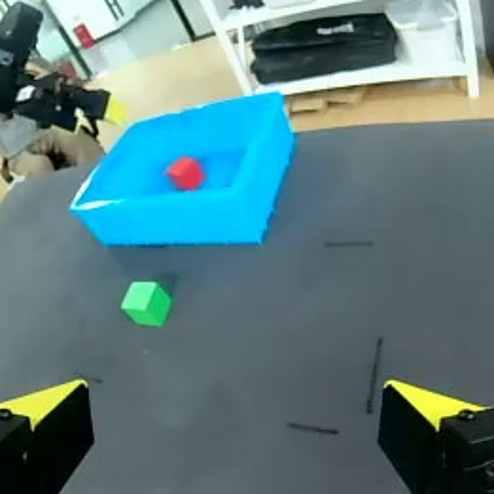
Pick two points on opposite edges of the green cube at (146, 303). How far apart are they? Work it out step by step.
Real size ≈ 4.7 cm
Edges: (122, 303), (171, 303)
Size in the image = 171 - 122 = 49 px
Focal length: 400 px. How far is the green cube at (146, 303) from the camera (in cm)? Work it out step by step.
Depth = focal length × real size / size in the image = 400 × 4.7 / 49 = 38.4 cm
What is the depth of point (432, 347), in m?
0.256
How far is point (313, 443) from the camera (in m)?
0.245
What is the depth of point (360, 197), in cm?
37.5
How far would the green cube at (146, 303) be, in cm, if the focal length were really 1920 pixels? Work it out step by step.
Depth = focal length × real size / size in the image = 1920 × 4.7 / 49 = 184.2 cm
